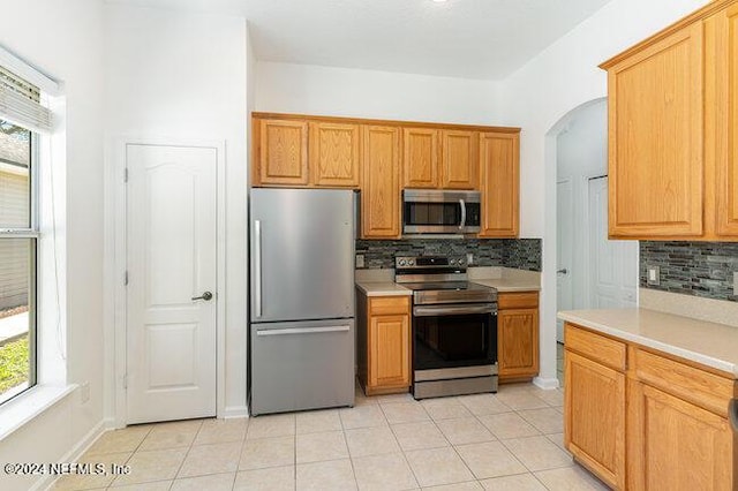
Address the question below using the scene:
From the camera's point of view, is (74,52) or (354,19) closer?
(74,52)

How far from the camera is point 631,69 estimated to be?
2.09 meters

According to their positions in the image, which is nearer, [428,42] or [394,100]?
[428,42]

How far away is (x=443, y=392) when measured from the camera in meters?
3.20

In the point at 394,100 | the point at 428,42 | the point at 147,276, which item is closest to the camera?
the point at 147,276

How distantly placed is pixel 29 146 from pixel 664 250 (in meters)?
3.76

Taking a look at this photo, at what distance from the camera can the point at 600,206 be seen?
13.5ft

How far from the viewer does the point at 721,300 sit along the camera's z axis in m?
1.96

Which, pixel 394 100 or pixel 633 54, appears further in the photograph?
pixel 394 100

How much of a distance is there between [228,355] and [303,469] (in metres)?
1.06

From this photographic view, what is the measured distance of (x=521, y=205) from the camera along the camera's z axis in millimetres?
3691

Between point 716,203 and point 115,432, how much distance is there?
375 cm

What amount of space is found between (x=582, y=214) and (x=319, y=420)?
3.59 meters

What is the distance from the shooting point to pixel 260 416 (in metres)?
2.87

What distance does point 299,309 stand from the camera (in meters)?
2.88

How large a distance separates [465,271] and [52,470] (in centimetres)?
345

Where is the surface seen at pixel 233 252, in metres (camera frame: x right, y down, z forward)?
(-1.02, 0.06, 2.85)

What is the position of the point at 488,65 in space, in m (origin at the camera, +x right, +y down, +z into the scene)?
(1.17, -1.77, 3.69)

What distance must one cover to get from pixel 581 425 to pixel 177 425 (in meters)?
2.67

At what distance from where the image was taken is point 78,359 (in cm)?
235

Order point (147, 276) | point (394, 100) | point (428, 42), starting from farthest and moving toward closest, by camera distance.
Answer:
point (394, 100) > point (428, 42) > point (147, 276)

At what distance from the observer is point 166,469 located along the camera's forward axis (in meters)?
2.20

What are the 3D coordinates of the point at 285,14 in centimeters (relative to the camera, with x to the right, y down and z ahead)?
(-63, -175, 285)
